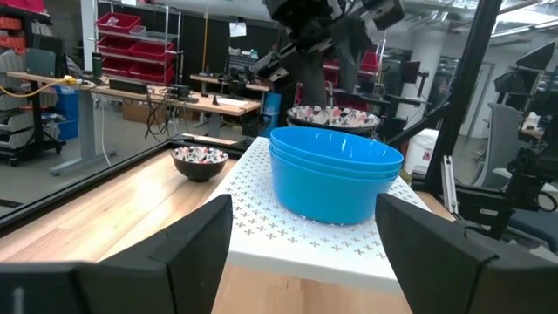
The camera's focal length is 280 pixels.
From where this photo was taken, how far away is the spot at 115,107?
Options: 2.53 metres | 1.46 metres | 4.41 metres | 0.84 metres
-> 4.41 metres
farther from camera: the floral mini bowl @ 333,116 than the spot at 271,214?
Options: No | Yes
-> Yes
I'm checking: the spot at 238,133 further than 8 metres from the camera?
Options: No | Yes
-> No
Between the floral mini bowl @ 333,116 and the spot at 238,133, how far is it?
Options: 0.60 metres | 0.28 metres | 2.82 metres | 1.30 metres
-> 2.82 metres
